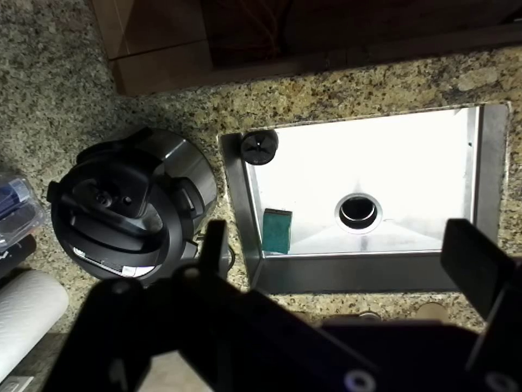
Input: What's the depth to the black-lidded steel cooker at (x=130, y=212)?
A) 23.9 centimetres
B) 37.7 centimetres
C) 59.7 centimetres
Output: C)
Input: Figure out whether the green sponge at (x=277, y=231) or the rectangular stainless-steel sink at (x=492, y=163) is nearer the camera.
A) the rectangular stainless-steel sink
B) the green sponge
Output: A)
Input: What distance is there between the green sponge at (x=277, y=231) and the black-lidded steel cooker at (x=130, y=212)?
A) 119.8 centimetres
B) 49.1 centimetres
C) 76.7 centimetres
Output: B)
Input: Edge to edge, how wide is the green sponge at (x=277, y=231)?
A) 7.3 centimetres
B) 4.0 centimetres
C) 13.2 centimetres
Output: A)
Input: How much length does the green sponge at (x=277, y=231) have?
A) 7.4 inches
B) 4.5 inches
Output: B)
